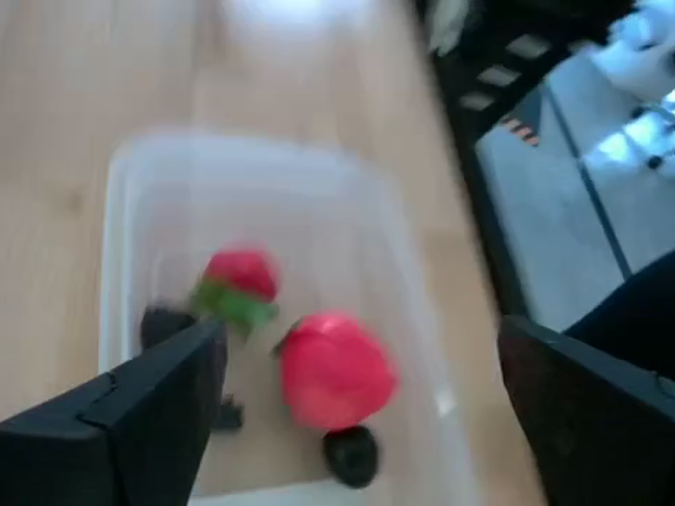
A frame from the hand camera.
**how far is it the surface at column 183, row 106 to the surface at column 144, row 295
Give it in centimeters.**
12.4

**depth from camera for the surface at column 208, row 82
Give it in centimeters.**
28.5

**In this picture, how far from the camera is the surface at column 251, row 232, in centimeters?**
24.8

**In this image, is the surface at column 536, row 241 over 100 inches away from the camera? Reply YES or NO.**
NO

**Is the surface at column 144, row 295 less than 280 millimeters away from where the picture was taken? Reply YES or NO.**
YES

